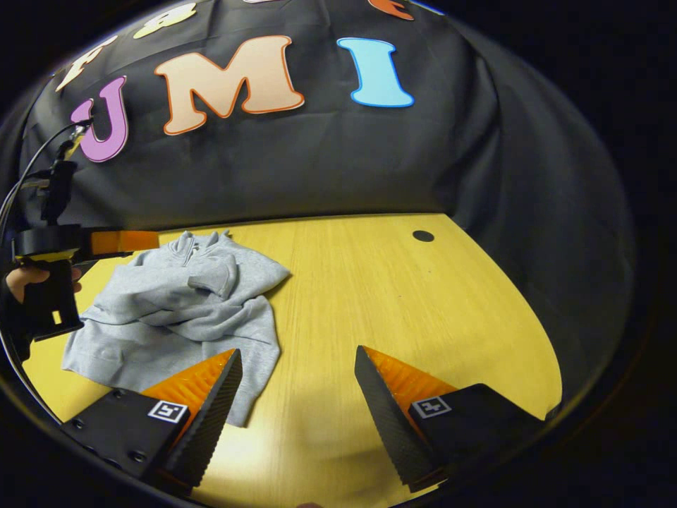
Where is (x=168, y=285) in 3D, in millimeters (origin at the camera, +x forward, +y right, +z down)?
(350, -331, 70)

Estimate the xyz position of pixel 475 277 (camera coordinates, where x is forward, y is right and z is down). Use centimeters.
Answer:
(40.8, 28.9, 5.2)

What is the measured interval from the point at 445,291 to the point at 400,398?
344mm

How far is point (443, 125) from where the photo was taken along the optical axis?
0.512 metres

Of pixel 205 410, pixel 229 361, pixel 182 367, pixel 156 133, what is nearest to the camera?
pixel 205 410

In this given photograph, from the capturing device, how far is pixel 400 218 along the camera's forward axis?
0.645m

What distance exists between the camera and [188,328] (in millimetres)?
270

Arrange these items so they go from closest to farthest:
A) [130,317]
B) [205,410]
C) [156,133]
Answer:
[205,410] < [130,317] < [156,133]

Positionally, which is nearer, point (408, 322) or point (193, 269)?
point (408, 322)

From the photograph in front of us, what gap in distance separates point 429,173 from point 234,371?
2.226 ft

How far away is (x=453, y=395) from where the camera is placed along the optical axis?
2.82 inches

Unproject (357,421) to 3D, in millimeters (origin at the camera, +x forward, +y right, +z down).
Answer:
(192, 33, 214)

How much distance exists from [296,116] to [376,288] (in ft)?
1.600

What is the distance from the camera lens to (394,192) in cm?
61.7

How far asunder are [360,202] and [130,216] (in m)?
0.763

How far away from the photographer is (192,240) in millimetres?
515

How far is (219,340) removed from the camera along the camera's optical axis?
0.279 metres

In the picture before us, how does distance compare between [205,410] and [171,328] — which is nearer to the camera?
[205,410]

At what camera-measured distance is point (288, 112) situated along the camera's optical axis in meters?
0.451

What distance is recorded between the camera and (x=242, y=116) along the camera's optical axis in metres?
0.432

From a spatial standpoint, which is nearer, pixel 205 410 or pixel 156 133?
pixel 205 410

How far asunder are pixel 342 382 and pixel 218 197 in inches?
23.32

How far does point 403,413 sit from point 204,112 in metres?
0.682
